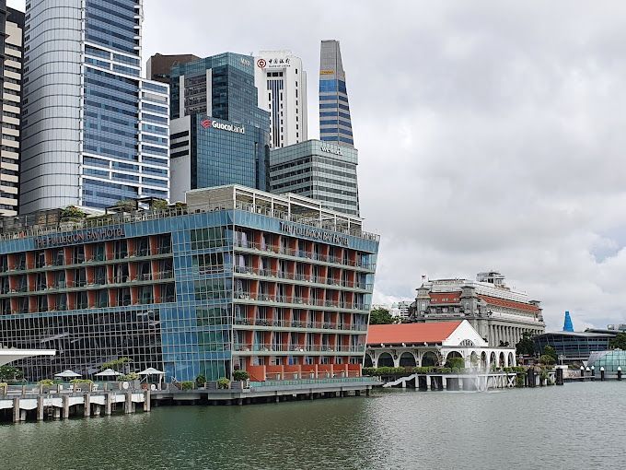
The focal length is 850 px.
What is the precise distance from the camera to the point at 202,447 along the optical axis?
219 ft

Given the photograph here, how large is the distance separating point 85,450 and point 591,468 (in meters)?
36.9

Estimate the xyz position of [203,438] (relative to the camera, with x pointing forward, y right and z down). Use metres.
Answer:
(72.94, -9.33, 17.37)

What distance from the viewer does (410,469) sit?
56656 millimetres

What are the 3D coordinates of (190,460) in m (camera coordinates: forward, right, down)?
(60.31, -8.70, 15.93)

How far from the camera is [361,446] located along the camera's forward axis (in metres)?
67.6

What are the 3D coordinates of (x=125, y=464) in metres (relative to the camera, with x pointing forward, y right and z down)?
(58.50, -12.86, 15.76)

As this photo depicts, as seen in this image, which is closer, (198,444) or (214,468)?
(214,468)

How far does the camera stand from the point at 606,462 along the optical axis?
59.3 meters

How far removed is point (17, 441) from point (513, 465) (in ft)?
130

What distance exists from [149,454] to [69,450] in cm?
690

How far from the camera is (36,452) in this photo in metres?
64.0

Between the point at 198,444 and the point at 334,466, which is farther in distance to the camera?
the point at 198,444

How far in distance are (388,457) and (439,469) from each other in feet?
21.2

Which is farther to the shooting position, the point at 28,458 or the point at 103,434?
the point at 103,434

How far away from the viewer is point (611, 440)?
71.4 m

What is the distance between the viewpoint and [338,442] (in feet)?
228

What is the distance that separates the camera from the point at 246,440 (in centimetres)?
7056

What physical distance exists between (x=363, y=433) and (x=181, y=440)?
16.4m

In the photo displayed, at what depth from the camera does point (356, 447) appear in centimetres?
6700

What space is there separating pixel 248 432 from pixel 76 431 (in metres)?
15.6
